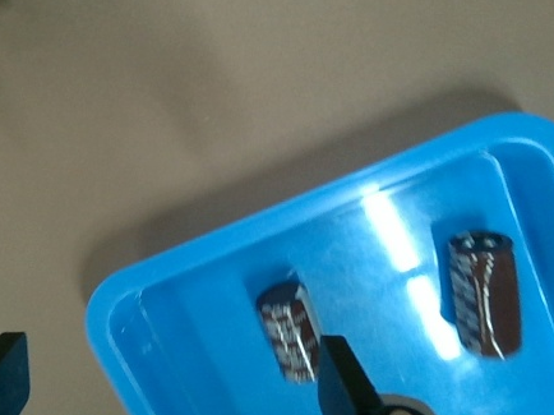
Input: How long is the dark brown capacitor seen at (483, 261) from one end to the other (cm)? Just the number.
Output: 6.6
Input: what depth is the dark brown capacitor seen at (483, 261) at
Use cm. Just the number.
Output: 24.8
